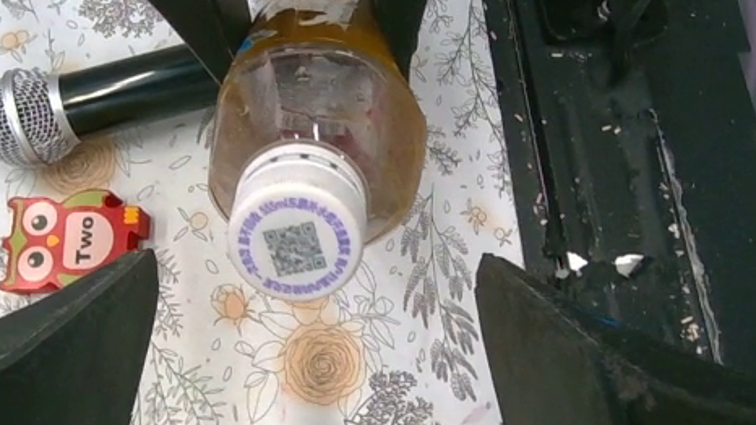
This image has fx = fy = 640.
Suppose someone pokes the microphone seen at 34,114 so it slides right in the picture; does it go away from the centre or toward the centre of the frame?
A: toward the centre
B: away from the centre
A
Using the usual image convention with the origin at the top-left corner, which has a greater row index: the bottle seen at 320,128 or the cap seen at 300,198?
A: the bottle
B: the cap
B
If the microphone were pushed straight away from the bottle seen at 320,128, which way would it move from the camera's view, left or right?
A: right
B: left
B
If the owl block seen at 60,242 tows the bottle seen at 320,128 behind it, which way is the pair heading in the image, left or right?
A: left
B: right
A
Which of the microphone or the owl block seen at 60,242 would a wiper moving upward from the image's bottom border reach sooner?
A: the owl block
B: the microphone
A
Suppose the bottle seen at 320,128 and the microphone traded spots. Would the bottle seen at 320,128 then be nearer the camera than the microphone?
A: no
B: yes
A
